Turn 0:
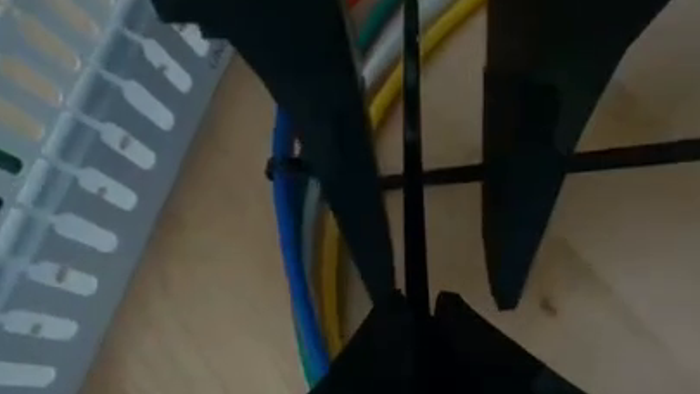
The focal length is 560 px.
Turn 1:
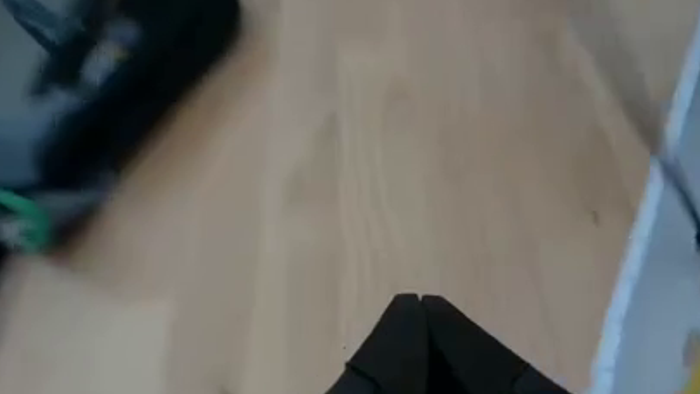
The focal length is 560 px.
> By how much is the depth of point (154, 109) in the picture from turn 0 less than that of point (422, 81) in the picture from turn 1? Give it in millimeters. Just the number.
133
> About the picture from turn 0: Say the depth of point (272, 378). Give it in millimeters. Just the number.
160
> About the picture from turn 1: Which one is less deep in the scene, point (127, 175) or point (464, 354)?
point (464, 354)
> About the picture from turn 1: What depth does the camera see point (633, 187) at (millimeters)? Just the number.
231
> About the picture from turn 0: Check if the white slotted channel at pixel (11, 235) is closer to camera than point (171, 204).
Yes.
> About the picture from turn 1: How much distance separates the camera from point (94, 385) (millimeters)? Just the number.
267
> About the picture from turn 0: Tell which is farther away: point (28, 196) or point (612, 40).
point (28, 196)
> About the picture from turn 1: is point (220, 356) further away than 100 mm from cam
Yes.
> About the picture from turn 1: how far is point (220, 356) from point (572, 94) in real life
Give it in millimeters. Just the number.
209
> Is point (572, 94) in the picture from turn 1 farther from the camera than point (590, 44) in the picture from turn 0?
Yes.
